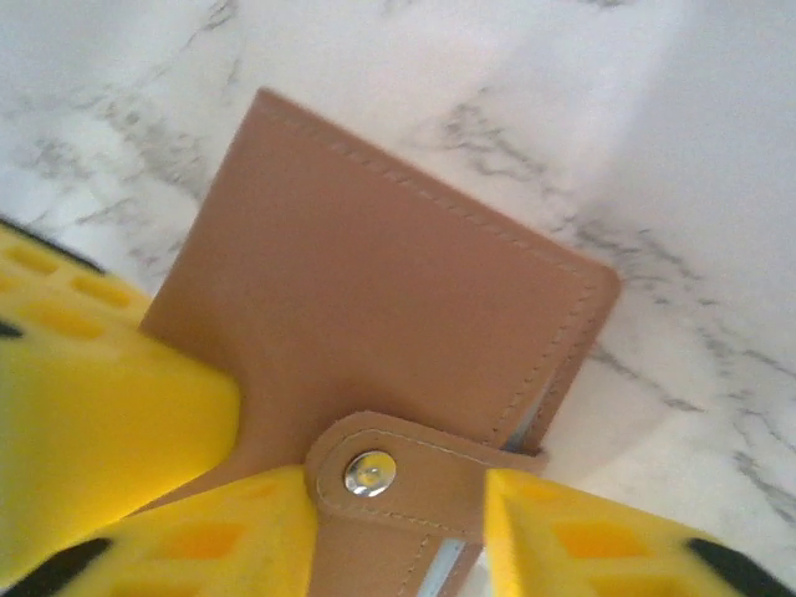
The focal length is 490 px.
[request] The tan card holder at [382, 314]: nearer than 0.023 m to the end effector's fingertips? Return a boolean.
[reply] False
